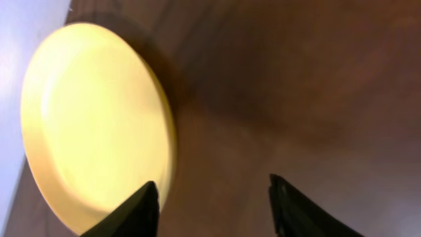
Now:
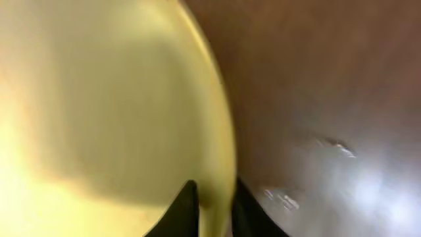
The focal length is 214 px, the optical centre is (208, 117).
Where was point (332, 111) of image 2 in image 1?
[327, 207]
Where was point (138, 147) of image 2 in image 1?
[200, 192]
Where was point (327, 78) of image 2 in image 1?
[327, 185]
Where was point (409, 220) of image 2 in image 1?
out of view
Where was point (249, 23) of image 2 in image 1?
[280, 139]
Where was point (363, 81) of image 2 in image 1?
[352, 194]
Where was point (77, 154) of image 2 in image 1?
[165, 185]
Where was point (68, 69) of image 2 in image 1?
[169, 137]
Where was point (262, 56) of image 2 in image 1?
[284, 160]
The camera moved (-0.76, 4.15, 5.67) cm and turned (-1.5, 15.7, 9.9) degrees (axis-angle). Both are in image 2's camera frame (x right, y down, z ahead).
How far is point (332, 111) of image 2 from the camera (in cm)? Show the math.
Same point in image 1: (327, 207)
Lens distortion: small
With the camera's turn undone = (327, 207) rotated by (1.5, -15.7, -9.9) degrees = (270, 177)
Shift in y = 177 − 111 = 66 px
Pixels from centre = 177 − 117 = 60 px
Depth = (focal length × move down − pixels from centre × move ahead) / shift = (214 × 4.15 − 60 × 5.67) / 66 = (888.1 − 340.2) / 66 = 547.9 / 66 = 8.3 cm
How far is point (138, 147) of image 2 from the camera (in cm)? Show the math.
Same point in image 1: (200, 192)
Lens distortion: small
With the camera's turn undone = (200, 192) rotated by (1.5, -15.7, -9.9) degrees = (153, 194)
Shift in y = 194 − 147 = 47 px
Pixels from centre = 194 − 117 = 77 px
Depth = (focal length × move down − pixels from centre × move ahead) / shift = (214 × 4.15 − 77 × 5.67) / 47 = (888.1 − 436.59) / 47 = 451.51 / 47 = 9.6 cm
